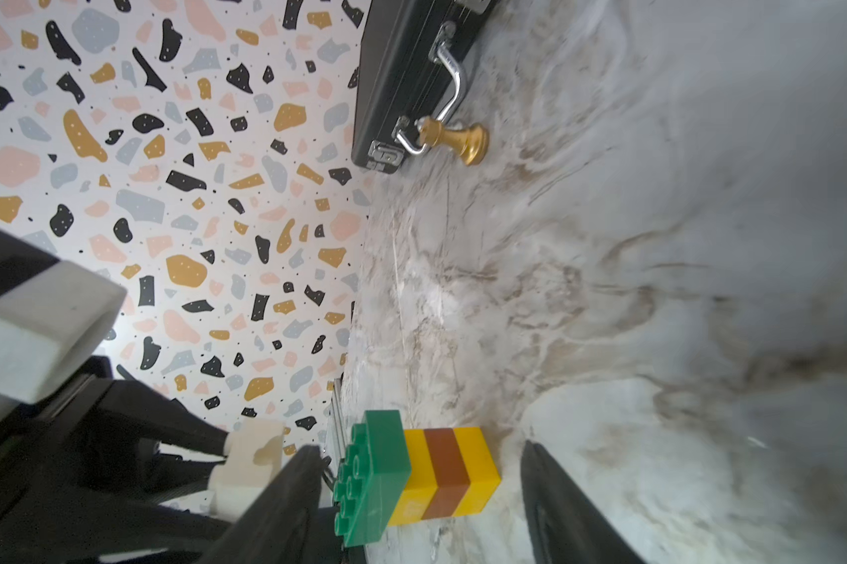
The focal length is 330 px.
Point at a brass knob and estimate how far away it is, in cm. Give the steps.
Pixel: (467, 141)
Edge pixels: (419, 137), (487, 146)
Span in the image = √((487 - 419)² + (146 - 137)²) = 69 px
True span ≈ 4.9 cm
Distance = focal length · true span / span in the image = 330 · 4.9 / 69 = 23.4 cm
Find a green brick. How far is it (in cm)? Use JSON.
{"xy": [375, 466], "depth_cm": 15.4}
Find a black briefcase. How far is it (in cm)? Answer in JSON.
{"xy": [427, 13], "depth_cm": 25.7}
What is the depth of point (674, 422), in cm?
10.9
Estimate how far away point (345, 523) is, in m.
0.18
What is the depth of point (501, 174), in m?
0.22
